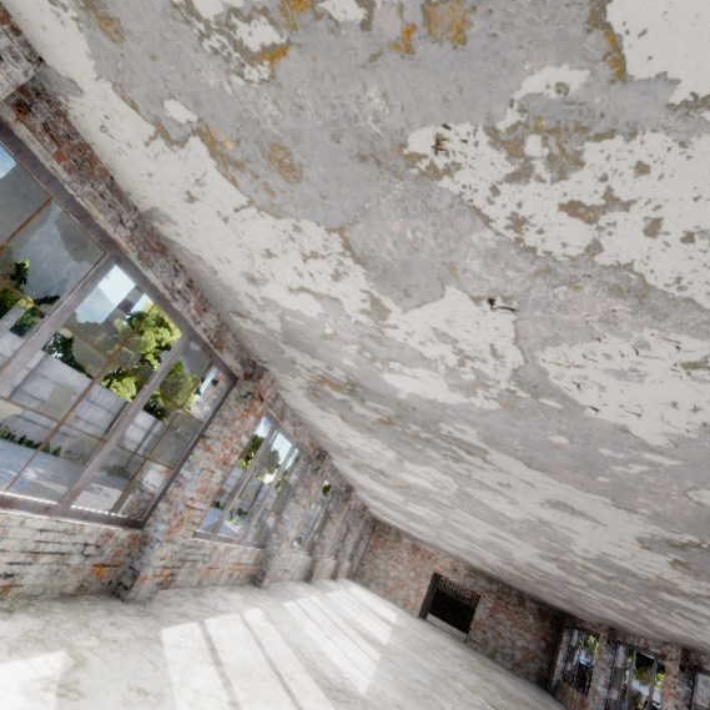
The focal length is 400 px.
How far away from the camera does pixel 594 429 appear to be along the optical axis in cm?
300

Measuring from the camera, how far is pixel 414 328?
115 inches

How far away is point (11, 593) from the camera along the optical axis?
11.1ft

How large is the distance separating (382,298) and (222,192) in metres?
1.25

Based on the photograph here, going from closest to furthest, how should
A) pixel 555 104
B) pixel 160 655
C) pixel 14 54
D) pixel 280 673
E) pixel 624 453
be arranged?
pixel 555 104
pixel 14 54
pixel 624 453
pixel 160 655
pixel 280 673

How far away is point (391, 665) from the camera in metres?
7.88

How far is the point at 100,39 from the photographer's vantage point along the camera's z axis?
1.95 m

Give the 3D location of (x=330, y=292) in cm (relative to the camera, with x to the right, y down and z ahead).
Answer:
(-19, -47, 304)

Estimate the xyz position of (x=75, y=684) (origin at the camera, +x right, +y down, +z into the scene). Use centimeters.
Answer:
(-202, 238, 282)

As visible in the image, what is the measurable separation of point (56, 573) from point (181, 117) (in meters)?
4.18

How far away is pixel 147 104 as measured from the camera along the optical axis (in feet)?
7.18

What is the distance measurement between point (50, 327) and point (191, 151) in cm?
186

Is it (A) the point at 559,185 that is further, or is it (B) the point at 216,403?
(B) the point at 216,403

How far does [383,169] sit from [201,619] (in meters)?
5.85

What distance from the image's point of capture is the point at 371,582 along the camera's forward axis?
20.4m

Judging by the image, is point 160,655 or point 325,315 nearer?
point 325,315

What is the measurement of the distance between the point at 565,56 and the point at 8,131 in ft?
10.2

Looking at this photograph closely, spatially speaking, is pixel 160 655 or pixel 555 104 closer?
pixel 555 104

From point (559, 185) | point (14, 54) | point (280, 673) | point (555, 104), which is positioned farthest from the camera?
point (280, 673)

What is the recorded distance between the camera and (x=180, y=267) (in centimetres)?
390

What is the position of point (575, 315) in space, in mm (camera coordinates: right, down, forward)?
(1143, -206, 2091)

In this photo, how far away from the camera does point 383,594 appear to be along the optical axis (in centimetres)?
2012

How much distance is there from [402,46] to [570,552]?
7914 mm
